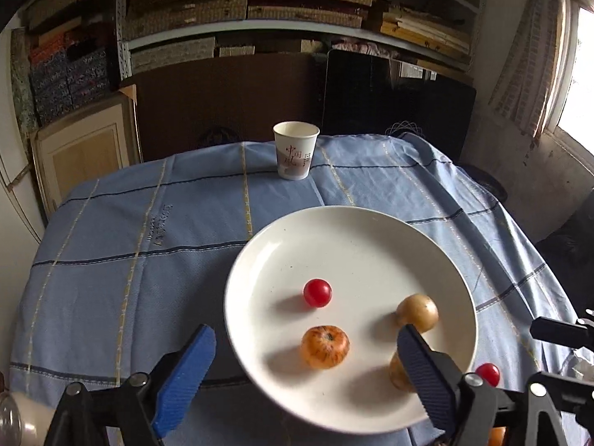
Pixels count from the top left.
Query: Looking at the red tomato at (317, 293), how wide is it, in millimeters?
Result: 27 millimeters
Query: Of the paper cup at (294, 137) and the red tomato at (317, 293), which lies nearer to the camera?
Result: The red tomato
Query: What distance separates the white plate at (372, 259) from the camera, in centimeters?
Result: 29.9 centimeters
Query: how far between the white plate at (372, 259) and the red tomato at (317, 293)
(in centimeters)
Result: 10.0 centimeters
